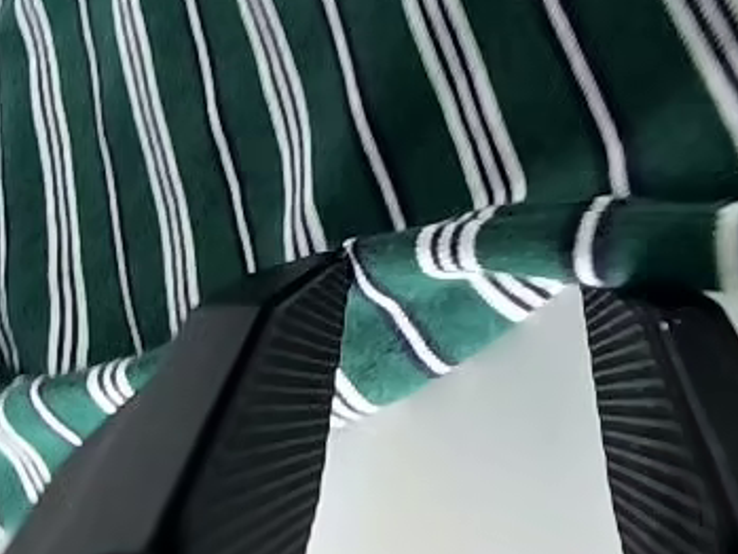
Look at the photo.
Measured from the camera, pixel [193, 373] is 6.8 centimeters away.
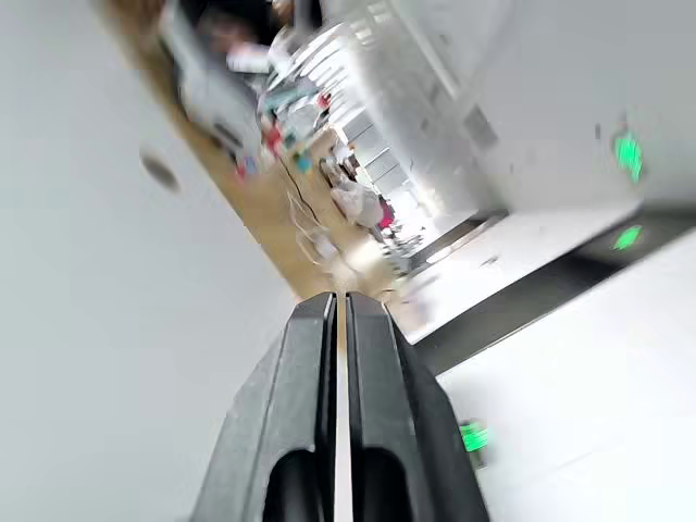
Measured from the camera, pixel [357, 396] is 6.1 centimeters away.
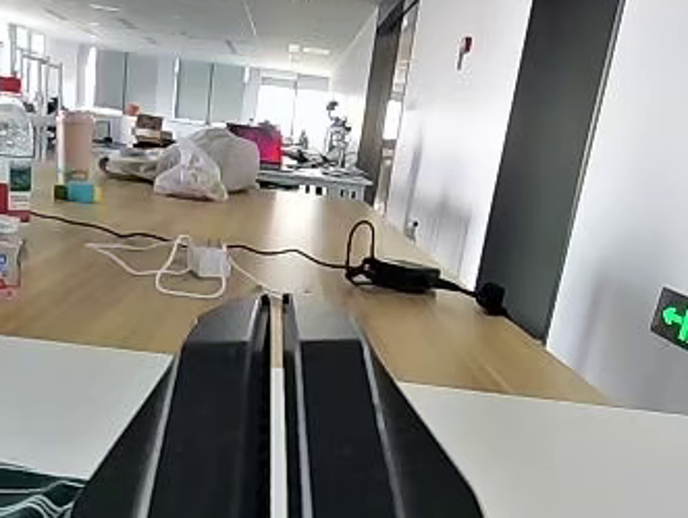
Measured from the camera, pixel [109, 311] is 59.7 centimeters away.
